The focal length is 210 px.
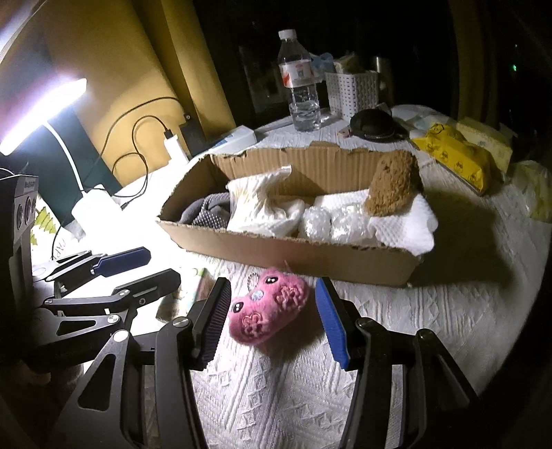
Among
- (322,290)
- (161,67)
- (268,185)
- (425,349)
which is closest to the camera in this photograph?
(425,349)

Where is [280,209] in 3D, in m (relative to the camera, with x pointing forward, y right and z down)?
(0.216, 0.007, -0.017)

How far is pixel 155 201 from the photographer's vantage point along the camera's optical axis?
35.5 cm

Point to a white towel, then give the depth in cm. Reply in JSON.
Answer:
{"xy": [404, 225], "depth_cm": 15.4}

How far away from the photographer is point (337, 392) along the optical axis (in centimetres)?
12.4

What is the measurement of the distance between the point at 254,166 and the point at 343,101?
298 mm

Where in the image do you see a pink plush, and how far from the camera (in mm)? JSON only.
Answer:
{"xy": [267, 311], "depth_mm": 155}

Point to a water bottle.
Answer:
(302,83)

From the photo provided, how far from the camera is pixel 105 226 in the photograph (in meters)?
0.34

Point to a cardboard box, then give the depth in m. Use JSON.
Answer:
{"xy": [311, 254], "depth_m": 0.158}

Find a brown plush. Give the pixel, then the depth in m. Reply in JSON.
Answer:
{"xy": [393, 187], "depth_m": 0.151}

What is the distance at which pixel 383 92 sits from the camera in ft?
1.30

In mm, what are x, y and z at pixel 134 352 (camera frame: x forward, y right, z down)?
(59, -54, 49)

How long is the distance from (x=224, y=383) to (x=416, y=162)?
0.834ft

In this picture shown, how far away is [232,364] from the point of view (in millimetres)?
155

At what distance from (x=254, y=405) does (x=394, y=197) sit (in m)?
0.21

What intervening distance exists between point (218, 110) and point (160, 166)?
0.598 ft

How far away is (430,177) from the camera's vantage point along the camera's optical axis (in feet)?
0.83

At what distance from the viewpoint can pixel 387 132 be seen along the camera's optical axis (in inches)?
12.42

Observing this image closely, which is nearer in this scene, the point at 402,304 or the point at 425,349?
the point at 425,349

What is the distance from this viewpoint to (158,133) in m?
0.36

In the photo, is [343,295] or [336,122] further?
[336,122]
